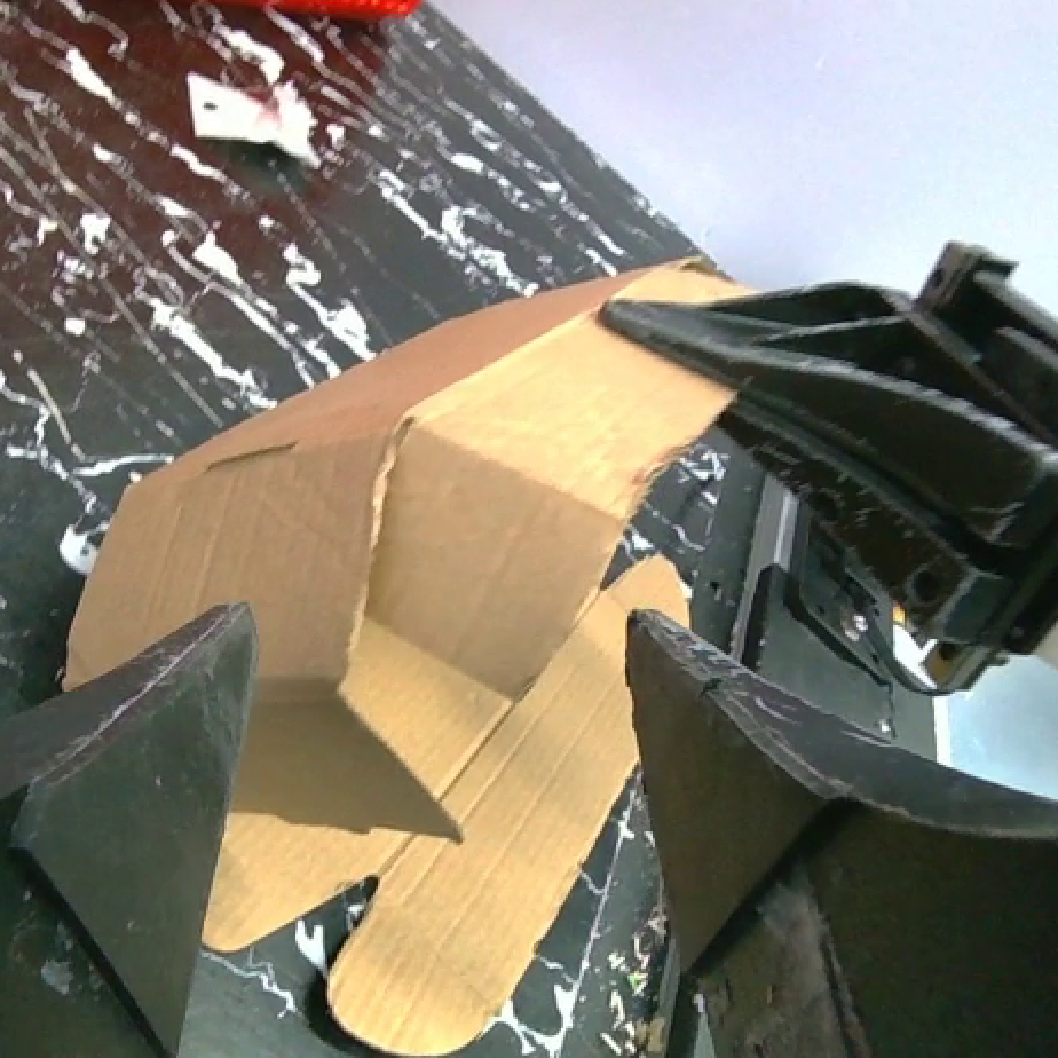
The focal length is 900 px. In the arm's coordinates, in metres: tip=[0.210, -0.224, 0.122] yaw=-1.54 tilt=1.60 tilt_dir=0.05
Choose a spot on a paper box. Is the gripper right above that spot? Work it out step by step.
Paper box: pixel (413, 520)
Going straight down, the gripper lands at: (336, 722)
Offset right in the picture ≈ 0.001 m
Offset up in the picture ≈ 0.032 m
Picture right, in the arm's axes = (cos(yaw), sin(yaw)) = (cos(-1.54), sin(-1.54)) = (0.031, -1.000)
Picture up, in the arm's axes = (-sin(yaw), cos(yaw)) = (1.000, 0.031)
Move = offset right × picture right + offset up × picture up = 0.001 × (0.031, -1.000) + 0.032 × (1.000, 0.031) = (0.032, 0.000) m
Target = tip + move = (0.210, -0.224) + (0.032, 0.000) = (0.242, -0.224) m
Distance to move = √(0.032² + 0.000²) = 0.032 m
Lined up (within 0.02 m)? 0.032 ≥ 0.02, so no
